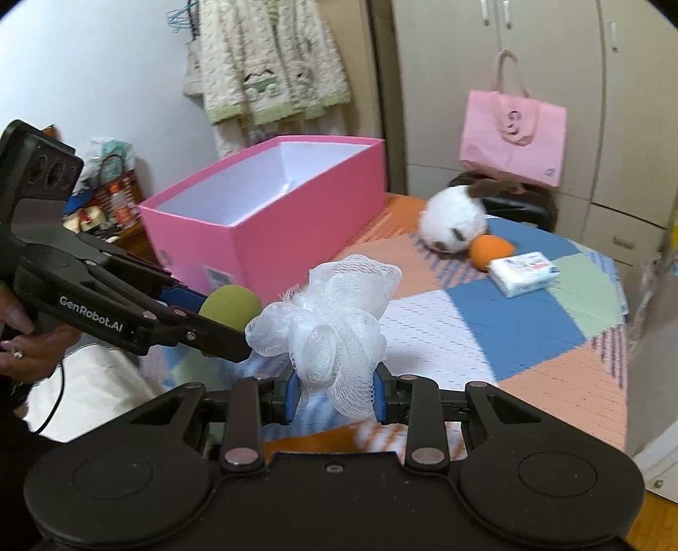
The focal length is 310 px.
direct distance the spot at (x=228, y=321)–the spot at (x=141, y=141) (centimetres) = 146.8
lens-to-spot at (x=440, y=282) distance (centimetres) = 32.5
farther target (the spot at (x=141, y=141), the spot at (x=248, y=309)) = spot at (x=141, y=141)
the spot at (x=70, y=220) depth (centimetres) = 87.7
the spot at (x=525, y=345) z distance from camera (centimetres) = 24.3
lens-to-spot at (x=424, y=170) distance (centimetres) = 106.1
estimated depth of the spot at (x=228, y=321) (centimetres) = 18.9
